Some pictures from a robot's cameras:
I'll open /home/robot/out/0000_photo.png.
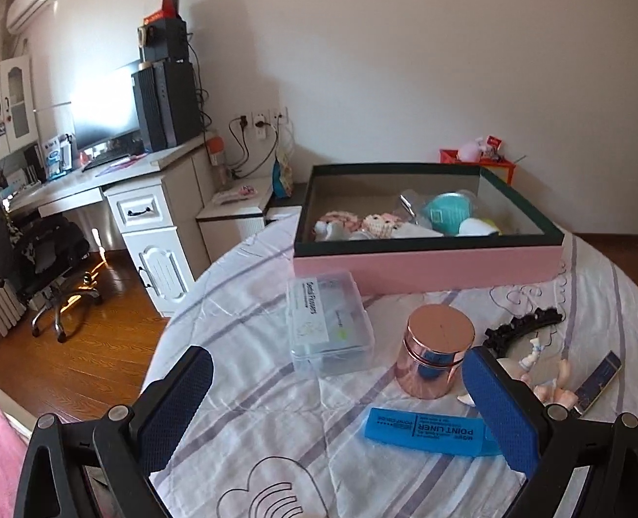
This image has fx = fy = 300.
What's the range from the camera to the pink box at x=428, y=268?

26.1cm

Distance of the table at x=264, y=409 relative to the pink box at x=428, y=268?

18.3cm

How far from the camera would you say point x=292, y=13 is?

101.9cm

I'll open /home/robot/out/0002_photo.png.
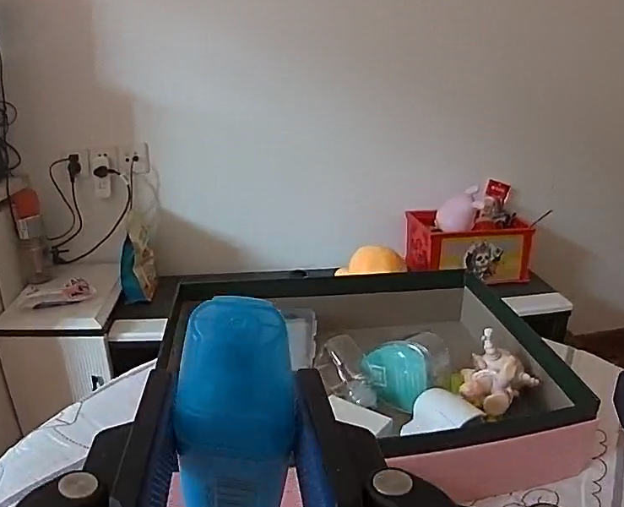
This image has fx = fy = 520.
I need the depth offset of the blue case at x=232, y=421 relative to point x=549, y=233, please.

-152.1cm

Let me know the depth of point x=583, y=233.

164.2cm

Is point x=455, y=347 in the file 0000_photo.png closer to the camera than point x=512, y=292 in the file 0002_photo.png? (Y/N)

Y

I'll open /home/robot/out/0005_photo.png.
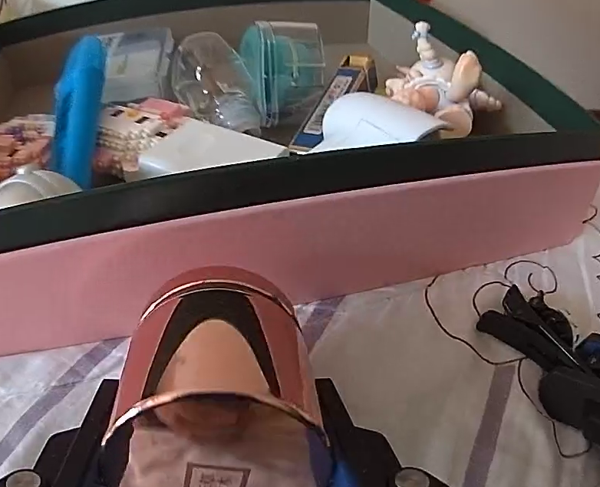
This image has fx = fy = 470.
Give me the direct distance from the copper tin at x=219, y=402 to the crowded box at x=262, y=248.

6.6cm

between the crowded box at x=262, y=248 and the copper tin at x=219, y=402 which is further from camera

the crowded box

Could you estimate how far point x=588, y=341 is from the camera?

14.6cm

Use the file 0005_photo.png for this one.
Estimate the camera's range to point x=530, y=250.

18.6cm

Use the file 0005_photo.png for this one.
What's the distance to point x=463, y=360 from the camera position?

14.9cm

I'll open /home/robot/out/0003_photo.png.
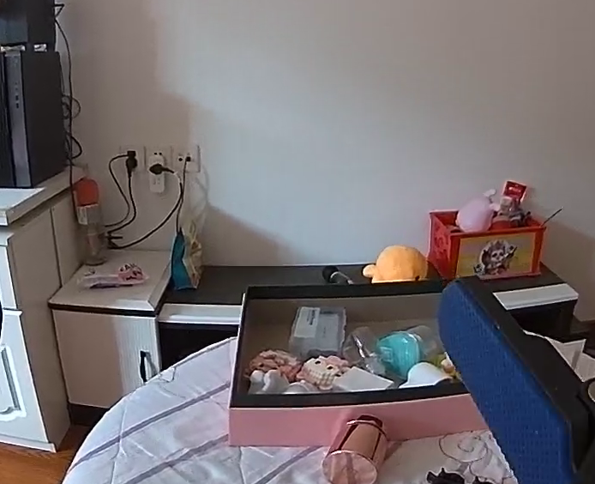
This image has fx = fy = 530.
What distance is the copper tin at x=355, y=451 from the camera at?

39.8cm

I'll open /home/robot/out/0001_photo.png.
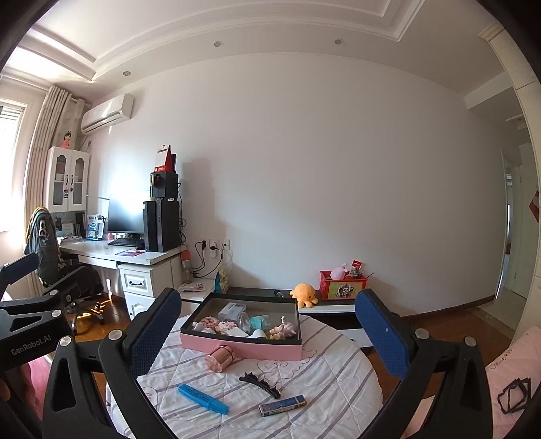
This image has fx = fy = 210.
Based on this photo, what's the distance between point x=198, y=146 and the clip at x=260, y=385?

174.2cm

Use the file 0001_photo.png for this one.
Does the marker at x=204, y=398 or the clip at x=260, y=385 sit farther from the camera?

the clip

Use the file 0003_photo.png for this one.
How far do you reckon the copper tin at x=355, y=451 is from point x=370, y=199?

130.6cm

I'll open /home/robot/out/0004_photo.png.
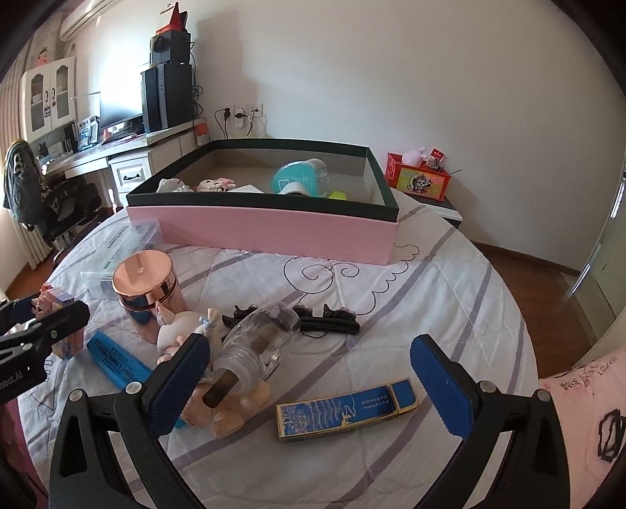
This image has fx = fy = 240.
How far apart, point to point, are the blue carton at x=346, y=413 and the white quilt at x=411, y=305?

10.6cm

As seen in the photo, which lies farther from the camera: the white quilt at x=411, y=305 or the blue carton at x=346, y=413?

the white quilt

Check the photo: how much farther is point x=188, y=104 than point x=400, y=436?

89.7cm

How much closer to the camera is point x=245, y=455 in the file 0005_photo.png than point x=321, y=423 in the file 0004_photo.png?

2.2cm

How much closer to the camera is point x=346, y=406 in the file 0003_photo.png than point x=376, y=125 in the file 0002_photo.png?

98.6cm

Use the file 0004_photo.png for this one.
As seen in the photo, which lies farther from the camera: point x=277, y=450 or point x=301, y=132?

point x=301, y=132

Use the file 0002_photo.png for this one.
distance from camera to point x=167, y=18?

126.3cm

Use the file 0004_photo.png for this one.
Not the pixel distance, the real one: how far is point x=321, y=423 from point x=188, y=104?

150.9cm

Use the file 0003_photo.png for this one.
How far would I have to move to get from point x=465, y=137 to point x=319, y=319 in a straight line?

118.8cm

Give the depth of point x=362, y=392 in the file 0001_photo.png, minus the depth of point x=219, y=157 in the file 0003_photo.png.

-132.0cm

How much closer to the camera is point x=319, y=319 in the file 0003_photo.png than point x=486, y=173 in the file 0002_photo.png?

89.8cm

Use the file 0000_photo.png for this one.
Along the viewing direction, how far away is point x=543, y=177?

134.3cm

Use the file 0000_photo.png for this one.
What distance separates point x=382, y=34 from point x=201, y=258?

128.3cm

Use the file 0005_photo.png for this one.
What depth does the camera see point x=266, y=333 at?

9.9cm

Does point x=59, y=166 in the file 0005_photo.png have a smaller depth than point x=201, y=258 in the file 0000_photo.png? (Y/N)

Y

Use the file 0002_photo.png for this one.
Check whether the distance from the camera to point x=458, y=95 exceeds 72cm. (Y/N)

Y

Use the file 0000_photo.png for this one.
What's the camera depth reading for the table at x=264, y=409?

18.5cm

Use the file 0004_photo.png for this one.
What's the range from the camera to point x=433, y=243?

25.0cm

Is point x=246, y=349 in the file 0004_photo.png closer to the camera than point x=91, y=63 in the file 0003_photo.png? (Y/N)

Y

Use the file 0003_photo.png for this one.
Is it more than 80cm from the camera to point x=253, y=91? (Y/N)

Y

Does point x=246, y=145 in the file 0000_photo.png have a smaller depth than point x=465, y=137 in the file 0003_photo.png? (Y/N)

Y

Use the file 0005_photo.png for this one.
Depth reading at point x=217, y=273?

11.6cm

